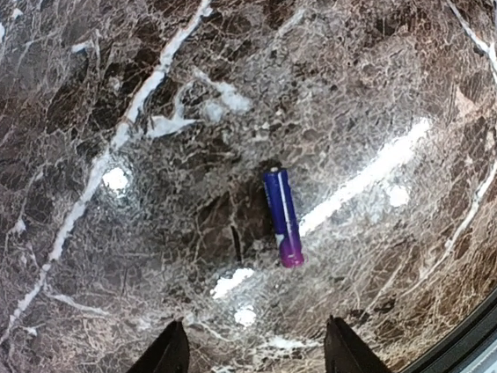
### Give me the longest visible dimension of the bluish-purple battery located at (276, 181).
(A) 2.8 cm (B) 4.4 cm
(B)

